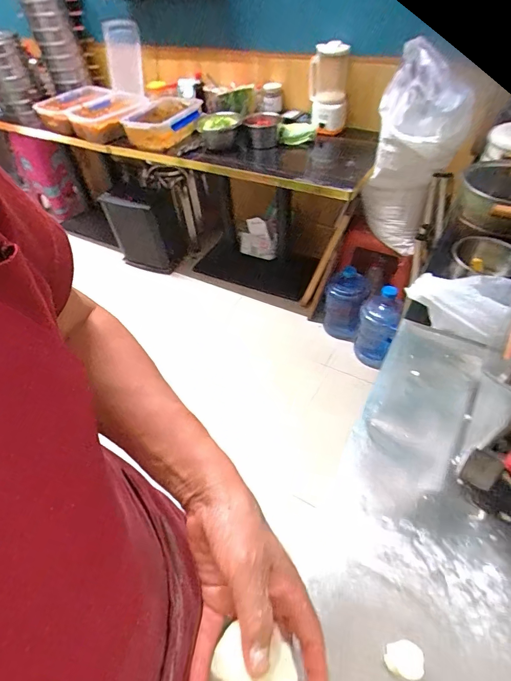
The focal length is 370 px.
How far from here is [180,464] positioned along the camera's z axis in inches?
12.98

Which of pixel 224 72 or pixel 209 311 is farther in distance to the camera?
pixel 209 311

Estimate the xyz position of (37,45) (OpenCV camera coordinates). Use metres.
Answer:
(-1.239, -1.679, 2.128)

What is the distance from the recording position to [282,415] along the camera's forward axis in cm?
172.7

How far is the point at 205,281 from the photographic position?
2178mm

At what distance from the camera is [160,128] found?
5.723ft

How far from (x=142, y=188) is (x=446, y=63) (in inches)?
76.63

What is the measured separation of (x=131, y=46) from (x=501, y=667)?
2577 mm

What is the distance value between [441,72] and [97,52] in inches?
78.72

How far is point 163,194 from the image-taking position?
7.907 feet

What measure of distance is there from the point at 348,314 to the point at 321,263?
0.313 meters

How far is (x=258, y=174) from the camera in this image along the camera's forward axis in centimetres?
144.1

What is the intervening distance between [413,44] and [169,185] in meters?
1.384

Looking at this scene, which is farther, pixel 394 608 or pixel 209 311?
pixel 209 311

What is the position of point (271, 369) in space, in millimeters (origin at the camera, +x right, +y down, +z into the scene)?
(89, 162, 2063)

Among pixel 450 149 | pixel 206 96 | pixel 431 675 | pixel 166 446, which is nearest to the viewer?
pixel 166 446

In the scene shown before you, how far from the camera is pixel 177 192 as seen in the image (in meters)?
2.301

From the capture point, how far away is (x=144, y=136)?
1.724 m

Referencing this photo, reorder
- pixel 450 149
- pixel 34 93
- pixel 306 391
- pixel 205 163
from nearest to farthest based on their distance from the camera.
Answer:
pixel 450 149 < pixel 205 163 < pixel 306 391 < pixel 34 93

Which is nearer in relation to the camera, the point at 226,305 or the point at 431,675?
the point at 431,675

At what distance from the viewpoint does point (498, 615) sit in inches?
18.33

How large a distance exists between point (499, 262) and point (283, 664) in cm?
95.7

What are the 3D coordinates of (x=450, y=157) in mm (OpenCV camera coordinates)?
(636, -596, 1222)
